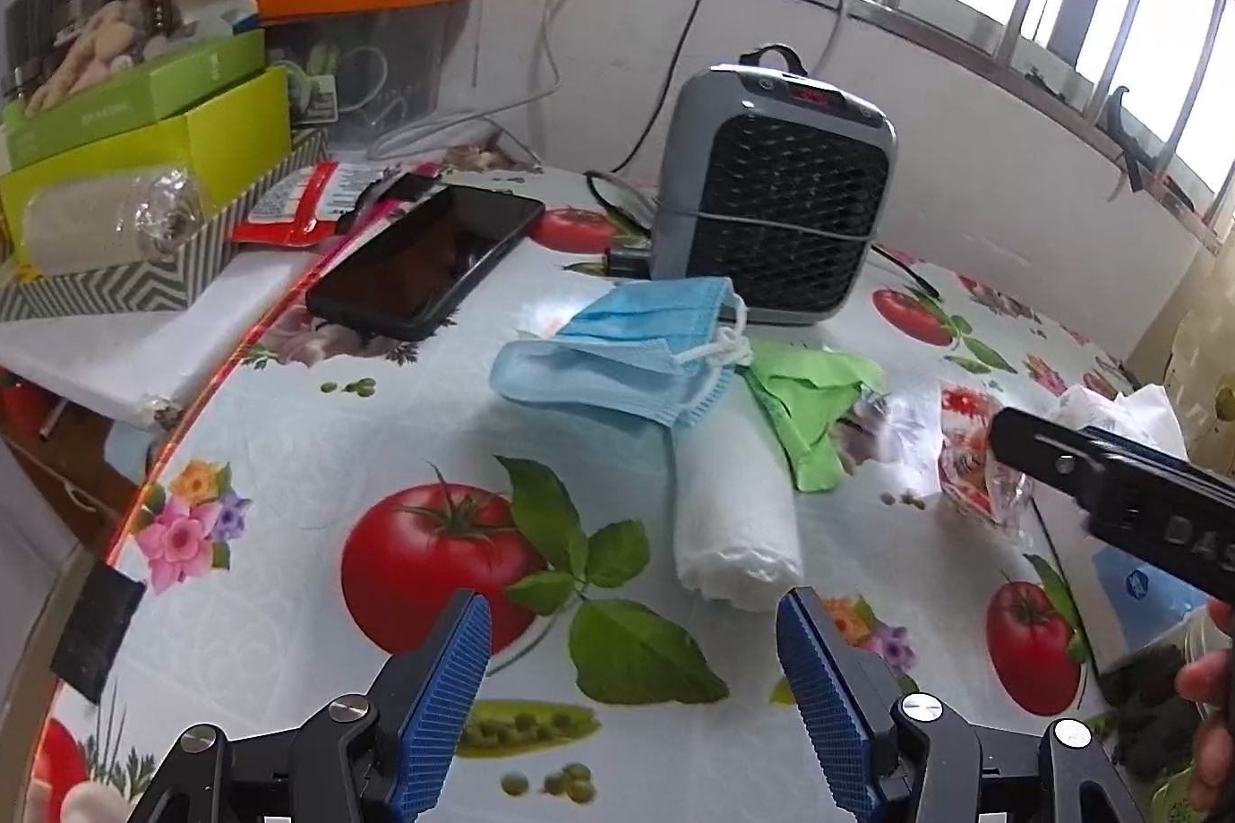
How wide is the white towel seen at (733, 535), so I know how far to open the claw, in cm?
4.1
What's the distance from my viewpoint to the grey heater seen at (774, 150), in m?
0.212
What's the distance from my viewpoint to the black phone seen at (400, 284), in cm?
24.8
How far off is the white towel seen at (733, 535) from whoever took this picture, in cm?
16.5
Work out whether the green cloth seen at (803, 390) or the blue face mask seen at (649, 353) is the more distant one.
green cloth
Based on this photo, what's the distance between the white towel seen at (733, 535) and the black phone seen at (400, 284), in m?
0.199
